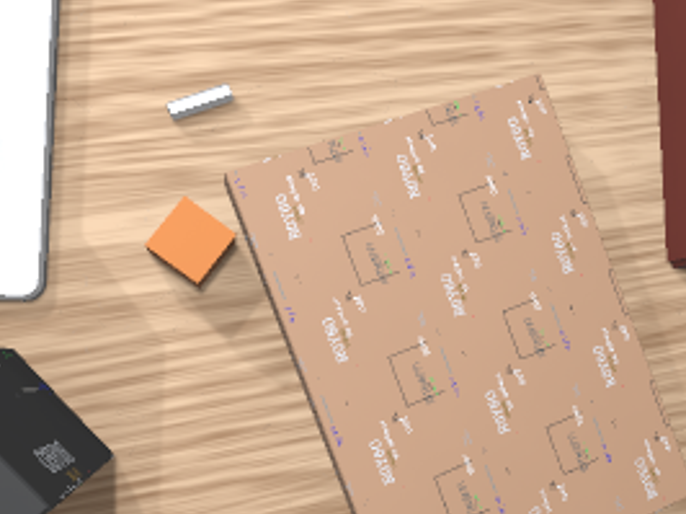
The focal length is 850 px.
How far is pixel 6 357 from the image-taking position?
39.1 centimetres

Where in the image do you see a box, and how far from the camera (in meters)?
(460, 344), 0.421 meters

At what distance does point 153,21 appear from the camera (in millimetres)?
452

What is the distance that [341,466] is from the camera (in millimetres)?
405

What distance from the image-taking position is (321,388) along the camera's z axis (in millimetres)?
409

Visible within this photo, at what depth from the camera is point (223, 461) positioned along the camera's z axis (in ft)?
1.404

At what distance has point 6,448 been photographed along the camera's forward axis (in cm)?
27.7

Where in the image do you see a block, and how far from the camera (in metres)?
[192,241], 0.411 metres

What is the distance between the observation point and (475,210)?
431 millimetres

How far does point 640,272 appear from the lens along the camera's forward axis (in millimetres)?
471
